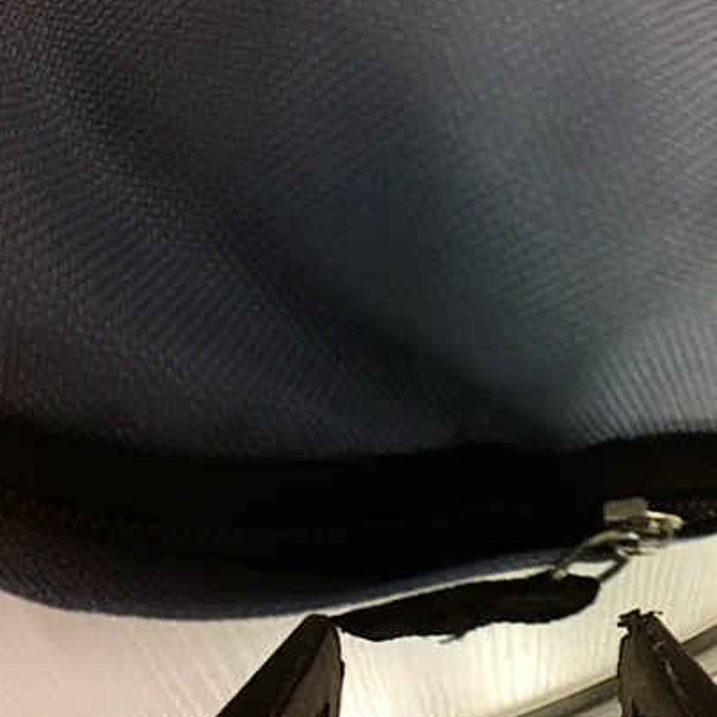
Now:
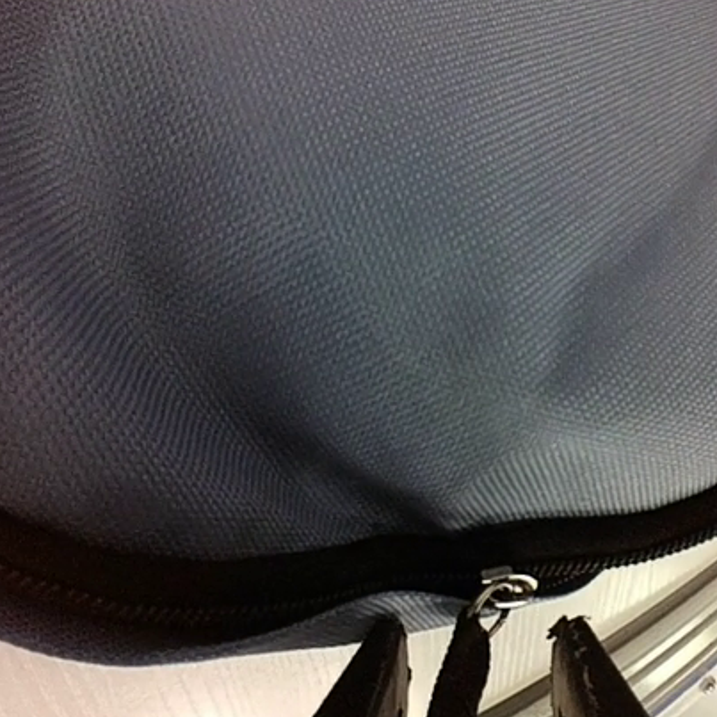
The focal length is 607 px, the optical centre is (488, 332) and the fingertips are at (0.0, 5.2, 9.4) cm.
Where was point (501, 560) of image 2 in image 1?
[633, 490]
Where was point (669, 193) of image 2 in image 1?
out of view
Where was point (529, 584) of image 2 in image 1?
[670, 524]
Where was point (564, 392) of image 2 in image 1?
out of view
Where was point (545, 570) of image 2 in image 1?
[694, 506]
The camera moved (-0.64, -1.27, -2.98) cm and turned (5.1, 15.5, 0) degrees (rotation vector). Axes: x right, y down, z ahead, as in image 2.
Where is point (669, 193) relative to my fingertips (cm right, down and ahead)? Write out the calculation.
Match in image 1: out of view, so can't triangulate
Depth by eye ≈ 10.9 cm
Right of the camera ≈ 3.4 cm
Down from the camera ≈ -2.6 cm
From the fingertips = (right, down, depth) - fingertips = (3.4, -2.6, 10.9) - (0.0, 5.2, 9.4) = (3.4, -7.8, 1.5) cm
Would closing now pinch that exact spot? no
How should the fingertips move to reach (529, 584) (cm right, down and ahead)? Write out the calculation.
Match in image 1: (670, 524)
Lens distortion: too large to triangulate
Depth by eye ≈ 9.6 cm
Right of the camera ≈ 0.7 cm
Down from the camera ≈ 4.2 cm
From the fingertips = (right, down, depth) - fingertips = (0.7, 4.2, 9.6) - (0.0, 5.2, 9.4) = (0.7, -1.0, 0.2) cm
Would closing now pinch that exact spot? maybe
